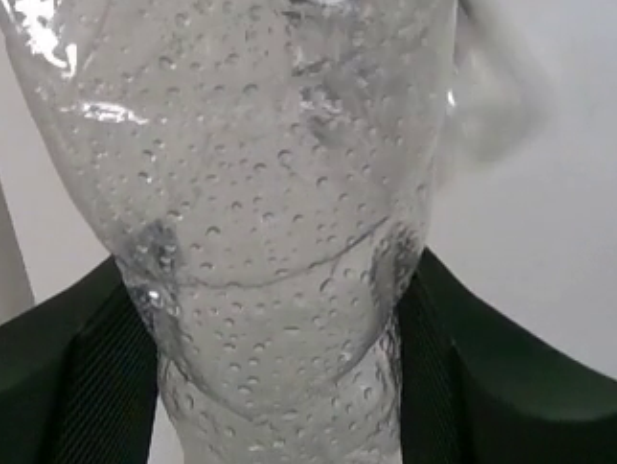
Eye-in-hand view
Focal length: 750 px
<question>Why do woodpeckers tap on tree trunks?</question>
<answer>They tap to find insects, make nest holes and signal to other woodpeckers.</answer>
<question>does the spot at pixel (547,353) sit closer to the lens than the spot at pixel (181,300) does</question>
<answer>yes</answer>
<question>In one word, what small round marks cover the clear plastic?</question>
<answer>Dots</answer>
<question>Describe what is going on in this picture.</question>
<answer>A gripper with two dark fingers is holding a clear, shiny piece of plastic that looks like a bag or wrapping. The plastic is pinched in at the middle and spreads out toward the top. Behind it is a plain, pale grey surface.</answer>
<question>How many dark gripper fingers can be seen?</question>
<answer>Two dark fingers</answer>
